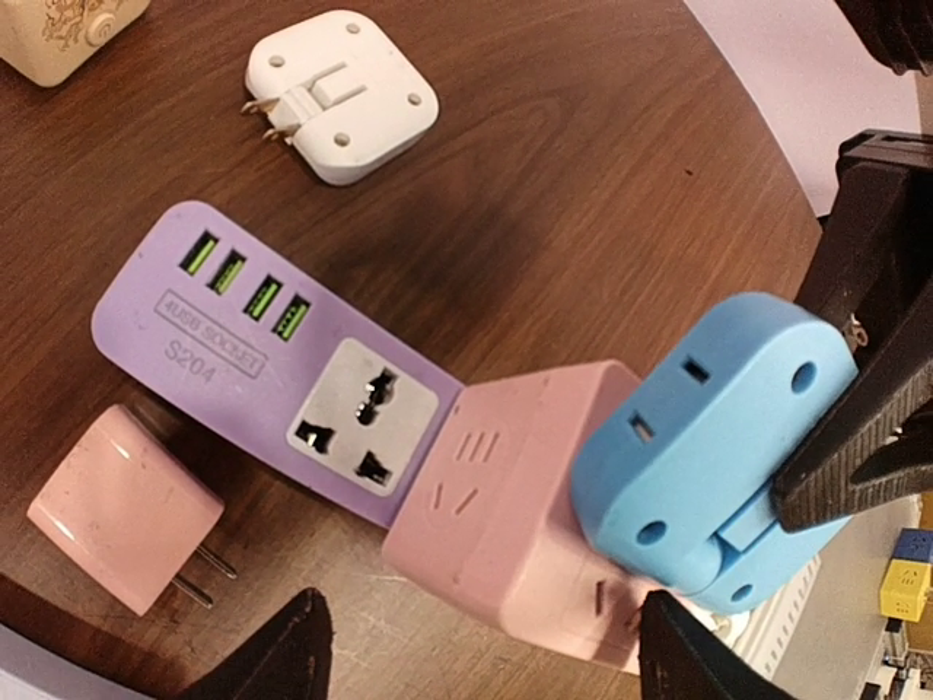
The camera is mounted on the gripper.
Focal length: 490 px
If the white plug near <338, 94> shifted slightly right in the frame, would the horizontal distance between the white plug near <338, 94> and the pink socket block near <118, 506> shrink?

no

A person stands across from the camera looking straight at it. To that person, is the white plug near <338, 94> on the right or left side of the pink socket block near <118, 506>?

left

Turn the image upside down: which of the pink socket block near <118, 506> or the white plug near <338, 94> would now appear higher?

the pink socket block

Reading the image from its top edge downward, does the white plug near <338, 94> come before the pink socket block near <118, 506>?

yes

